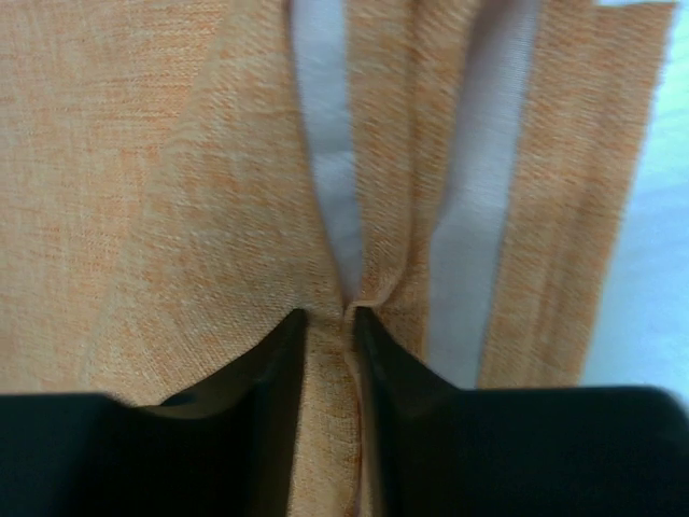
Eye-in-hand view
Okay, pixel (265, 455) versus pixel (367, 191): which one's closer to the camera?
pixel (265, 455)
Which is at less depth: pixel (572, 78) or pixel (188, 411)?
pixel (188, 411)
Which is nearer to us in this shot, pixel (62, 128) or pixel (439, 84)?
pixel (439, 84)
Determine the distance from pixel (62, 128) to pixel (439, 84). No need to be exact.
around 192 millimeters
